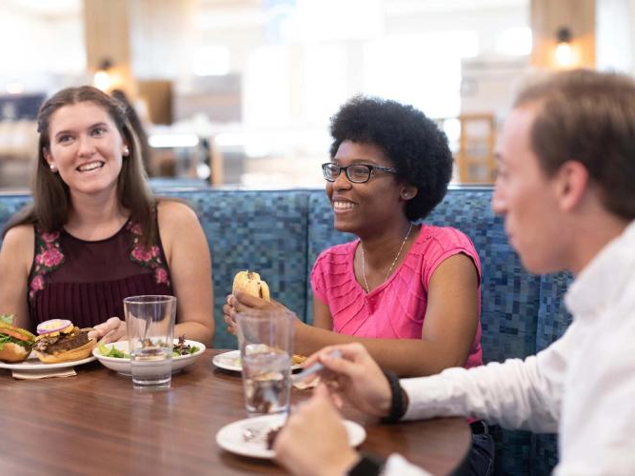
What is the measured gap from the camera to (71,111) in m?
2.25

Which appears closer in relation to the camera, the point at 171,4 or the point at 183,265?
the point at 183,265

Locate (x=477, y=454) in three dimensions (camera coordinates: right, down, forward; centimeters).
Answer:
(31, 43, 158)

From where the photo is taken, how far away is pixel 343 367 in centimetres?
122

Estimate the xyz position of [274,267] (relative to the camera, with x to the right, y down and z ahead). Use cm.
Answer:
(-14, 10, 268)

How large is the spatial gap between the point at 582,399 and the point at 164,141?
6.63 meters

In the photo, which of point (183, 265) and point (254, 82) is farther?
point (254, 82)

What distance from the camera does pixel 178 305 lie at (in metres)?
2.24

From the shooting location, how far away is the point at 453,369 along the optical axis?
1.35 meters

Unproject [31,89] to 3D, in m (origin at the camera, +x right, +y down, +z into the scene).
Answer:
(-2.67, -1.38, 7.50)

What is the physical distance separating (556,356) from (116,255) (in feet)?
4.52

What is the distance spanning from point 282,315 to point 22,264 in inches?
50.4

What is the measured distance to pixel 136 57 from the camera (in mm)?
8274

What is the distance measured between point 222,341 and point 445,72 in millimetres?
10339

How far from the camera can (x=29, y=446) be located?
117cm

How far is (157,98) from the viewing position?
8.60 m

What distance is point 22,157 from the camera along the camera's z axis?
7.14m

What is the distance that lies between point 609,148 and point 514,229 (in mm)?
159

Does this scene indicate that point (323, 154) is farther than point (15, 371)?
Yes

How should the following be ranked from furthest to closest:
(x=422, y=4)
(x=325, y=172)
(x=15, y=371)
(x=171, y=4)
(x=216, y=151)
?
(x=422, y=4) > (x=171, y=4) > (x=216, y=151) > (x=325, y=172) > (x=15, y=371)

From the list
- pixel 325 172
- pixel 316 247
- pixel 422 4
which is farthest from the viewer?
pixel 422 4

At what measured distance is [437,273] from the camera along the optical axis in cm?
170

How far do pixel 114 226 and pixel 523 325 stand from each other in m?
1.17
